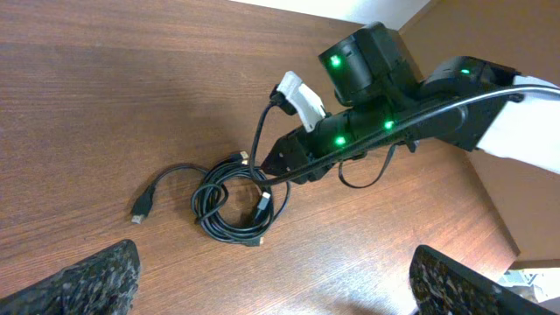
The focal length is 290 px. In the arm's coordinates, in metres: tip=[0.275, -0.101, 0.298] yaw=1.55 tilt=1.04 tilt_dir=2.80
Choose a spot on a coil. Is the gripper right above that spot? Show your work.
Coil: pixel (233, 208)
Where the gripper would land: (155, 295)
Offset right in the image ~ 0.087 m
Offset up in the image ~ 0.123 m
Image right, in the arm's axes = (cos(yaw), sin(yaw)) = (cos(1.55), sin(1.55)) = (0.021, 1.000)
Image up, in the arm's axes = (-sin(yaw), cos(yaw)) = (-1.000, 0.021)
Move = offset right * image right + offset up * image up = 0.087 * (0.021, 1.000) + 0.123 * (-1.000, 0.021) = (-0.121, 0.090) m
Goal = tip + move = (0.275, -0.101) + (-0.121, 0.090) = (0.154, -0.011) m
Length of the move = sqrt((-0.121)**2 + 0.090**2) = 0.151 m
Lined up (within 0.02 m)? 0.151 >= 0.02, so no
